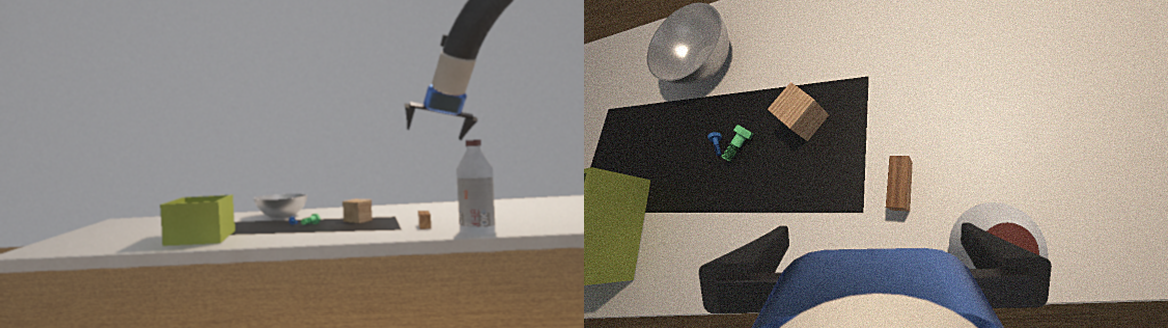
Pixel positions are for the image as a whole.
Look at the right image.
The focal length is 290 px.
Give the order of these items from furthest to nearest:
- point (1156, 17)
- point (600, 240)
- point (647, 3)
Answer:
point (647, 3) → point (600, 240) → point (1156, 17)

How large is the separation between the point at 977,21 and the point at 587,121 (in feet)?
2.530

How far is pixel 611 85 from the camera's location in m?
0.598

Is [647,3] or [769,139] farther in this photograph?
[647,3]

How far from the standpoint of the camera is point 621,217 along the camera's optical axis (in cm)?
44.5

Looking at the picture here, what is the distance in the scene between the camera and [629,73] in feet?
1.945

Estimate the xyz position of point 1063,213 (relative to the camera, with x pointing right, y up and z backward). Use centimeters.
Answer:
(21.3, -5.6, -32.4)

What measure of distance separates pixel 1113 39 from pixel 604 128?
2.846 feet

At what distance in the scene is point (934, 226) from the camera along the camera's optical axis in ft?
1.168

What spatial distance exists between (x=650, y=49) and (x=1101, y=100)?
0.704m

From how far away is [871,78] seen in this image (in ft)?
1.435

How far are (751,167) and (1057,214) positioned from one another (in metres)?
0.425

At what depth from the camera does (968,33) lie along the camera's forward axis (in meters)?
0.416

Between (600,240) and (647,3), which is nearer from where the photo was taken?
(600,240)

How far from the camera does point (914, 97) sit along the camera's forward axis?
410mm

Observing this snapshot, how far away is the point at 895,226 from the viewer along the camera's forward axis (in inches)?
14.51

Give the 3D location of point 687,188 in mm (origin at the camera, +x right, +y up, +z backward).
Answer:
(-312, -40, -470)
